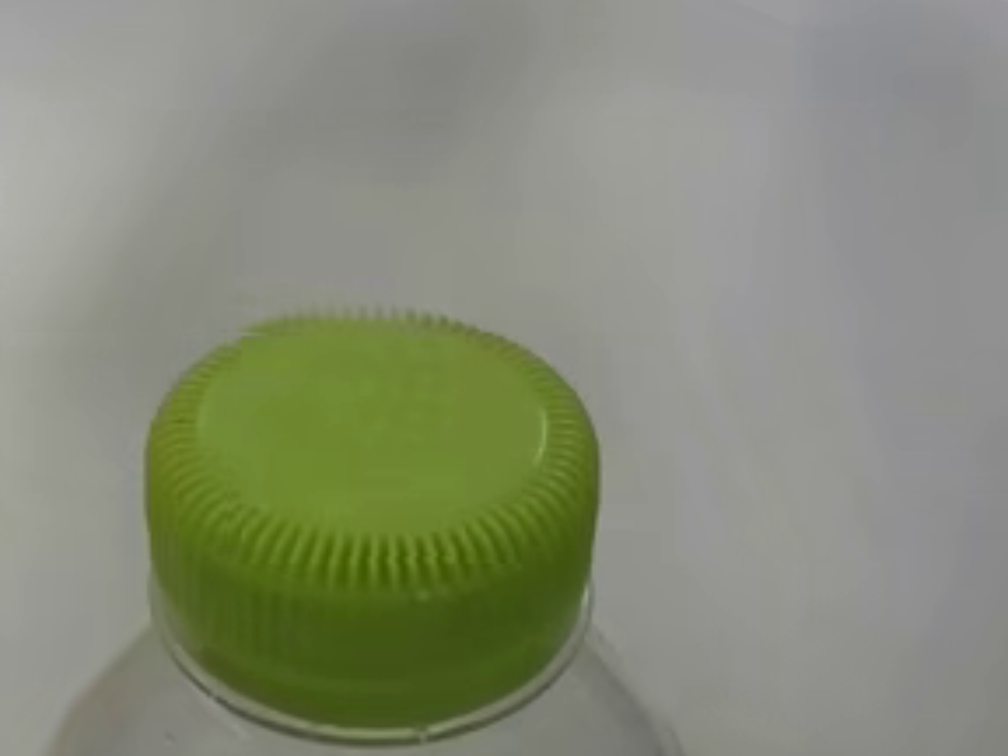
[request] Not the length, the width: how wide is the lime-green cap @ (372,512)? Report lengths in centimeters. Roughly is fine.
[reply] Approx. 3 cm.
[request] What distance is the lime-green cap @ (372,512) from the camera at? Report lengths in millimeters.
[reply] Approx. 84 mm.
